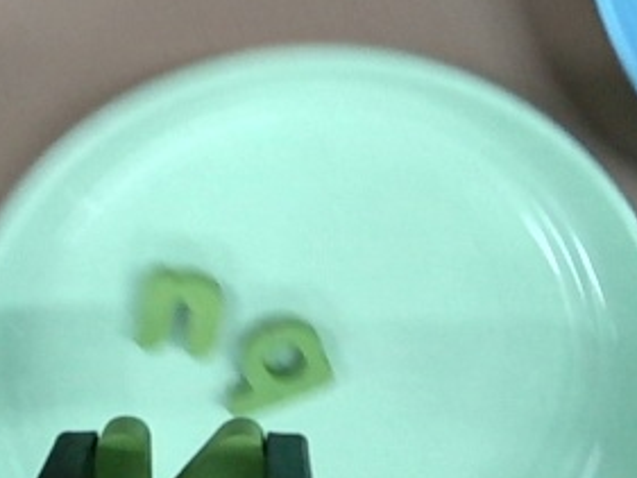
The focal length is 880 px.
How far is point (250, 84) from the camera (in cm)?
22.4
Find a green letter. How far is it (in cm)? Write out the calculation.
Pixel: (284, 361)
Opposite edges: (260, 328), (283, 398)
Span in the image = √((283 - 260)² + (398 - 328)²) = 74 px
Actual span ≈ 2.2 cm
Depth = focal length × actual span / span in the image = 880 × 2.2 / 74 = 26.2 cm
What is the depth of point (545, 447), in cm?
26.4
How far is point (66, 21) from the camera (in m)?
0.240
